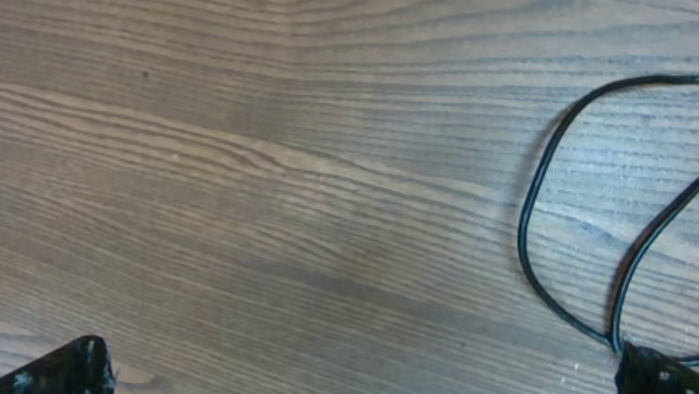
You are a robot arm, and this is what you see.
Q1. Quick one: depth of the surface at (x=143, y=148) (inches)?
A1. 13.8 in

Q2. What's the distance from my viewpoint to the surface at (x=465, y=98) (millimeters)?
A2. 305 mm

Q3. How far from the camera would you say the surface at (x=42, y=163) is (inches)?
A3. 14.5 in

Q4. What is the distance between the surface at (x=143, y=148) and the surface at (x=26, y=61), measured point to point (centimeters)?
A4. 11.5 cm

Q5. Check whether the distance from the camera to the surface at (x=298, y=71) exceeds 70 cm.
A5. No

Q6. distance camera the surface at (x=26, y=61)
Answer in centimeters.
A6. 37.7 cm

